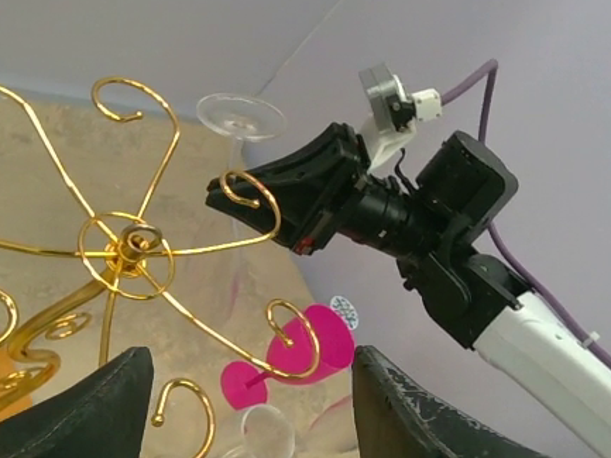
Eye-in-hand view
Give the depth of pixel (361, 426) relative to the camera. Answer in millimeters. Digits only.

127

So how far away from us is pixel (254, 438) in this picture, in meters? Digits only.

0.479

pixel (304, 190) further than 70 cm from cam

no

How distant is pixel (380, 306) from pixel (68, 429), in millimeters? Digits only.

824

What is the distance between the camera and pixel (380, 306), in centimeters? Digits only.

88.8

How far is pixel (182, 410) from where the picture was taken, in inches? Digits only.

24.9

